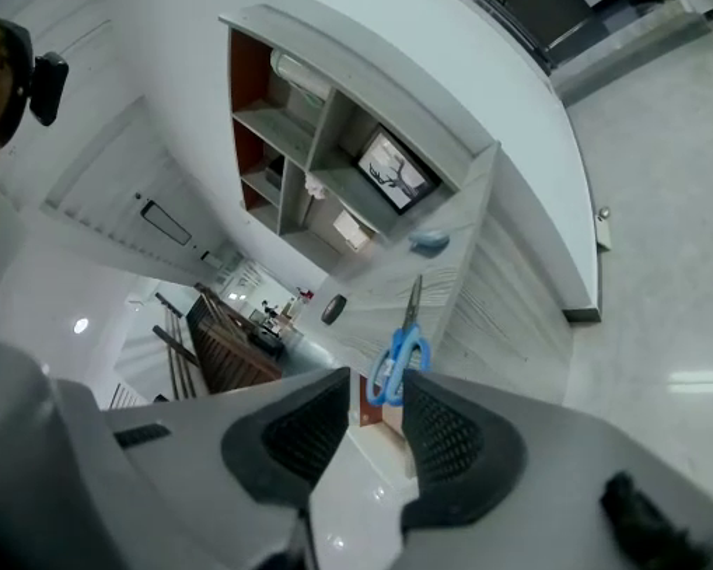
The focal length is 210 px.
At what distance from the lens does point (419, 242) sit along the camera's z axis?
0.948ft

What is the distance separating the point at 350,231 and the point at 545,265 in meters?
0.642

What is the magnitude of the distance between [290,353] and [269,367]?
0.464m

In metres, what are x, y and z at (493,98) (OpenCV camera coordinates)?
(0.229, -0.316, 0.235)

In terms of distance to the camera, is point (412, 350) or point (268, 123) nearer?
point (412, 350)

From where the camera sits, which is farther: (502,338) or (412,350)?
(502,338)

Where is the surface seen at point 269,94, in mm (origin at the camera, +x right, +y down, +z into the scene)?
(-264, -537, 451)

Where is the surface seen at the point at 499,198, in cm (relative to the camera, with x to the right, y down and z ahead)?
(31.5, -19.0, 38.2)

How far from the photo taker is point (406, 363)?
17.3 cm

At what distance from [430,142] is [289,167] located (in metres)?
0.397

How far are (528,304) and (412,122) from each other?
0.450 metres

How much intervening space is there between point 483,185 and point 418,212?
0.199 m

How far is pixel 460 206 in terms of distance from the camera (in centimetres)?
27.2

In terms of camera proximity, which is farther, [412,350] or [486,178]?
[486,178]

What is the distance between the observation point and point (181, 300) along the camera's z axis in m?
4.808

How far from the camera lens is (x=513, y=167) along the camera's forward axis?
0.313 metres

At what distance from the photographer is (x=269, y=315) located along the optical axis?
182.10 inches

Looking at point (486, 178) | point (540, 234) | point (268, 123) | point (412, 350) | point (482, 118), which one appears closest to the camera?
point (412, 350)

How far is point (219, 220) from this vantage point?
2931 mm

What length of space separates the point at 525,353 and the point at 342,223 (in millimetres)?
693

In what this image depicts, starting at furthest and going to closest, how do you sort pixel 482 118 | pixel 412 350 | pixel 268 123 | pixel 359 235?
pixel 359 235
pixel 268 123
pixel 482 118
pixel 412 350

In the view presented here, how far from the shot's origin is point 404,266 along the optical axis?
317mm

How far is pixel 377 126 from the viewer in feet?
1.321
